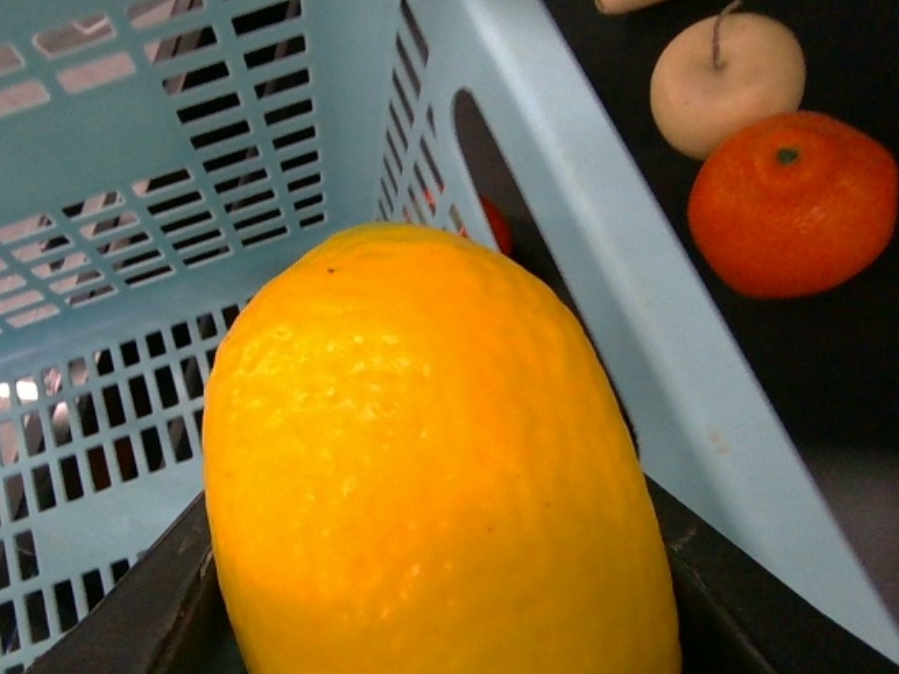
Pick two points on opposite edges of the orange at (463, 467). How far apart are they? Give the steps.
Real span ~ 4.7 cm
Edges: (206, 467), (640, 467)
Span in the image = 640 - 206 = 434 px
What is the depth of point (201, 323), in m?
0.33
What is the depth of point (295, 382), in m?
0.07
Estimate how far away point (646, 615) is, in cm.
6.5
